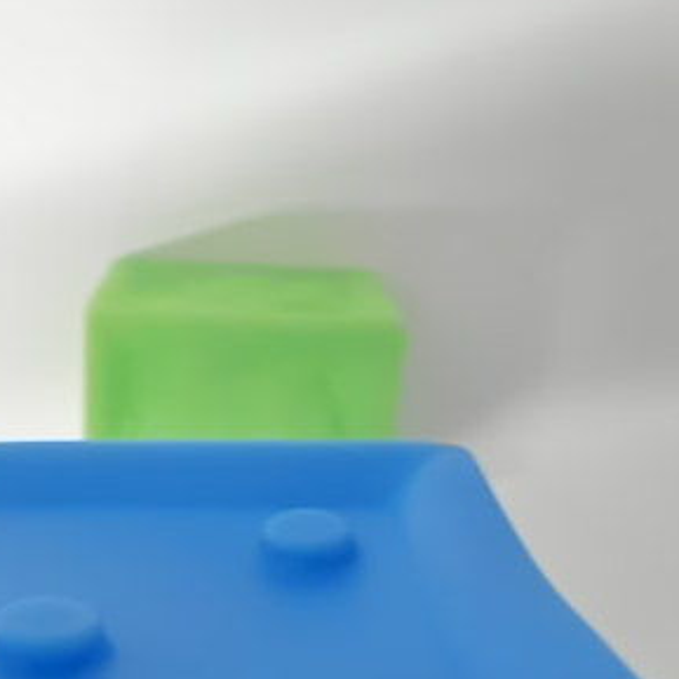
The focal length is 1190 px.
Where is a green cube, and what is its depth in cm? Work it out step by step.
Location: (207, 348)
Edges: (88, 347), (402, 347)
Span in pixels = 402 - 88 = 314 px
Real span ~ 5.2 cm
Distance from the camera = focal length * real span / span in pixels = 1190 * 5.2 / 314 = 19.7 cm
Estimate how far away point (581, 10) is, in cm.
23.0
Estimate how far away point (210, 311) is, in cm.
20.5
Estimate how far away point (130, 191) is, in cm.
24.1
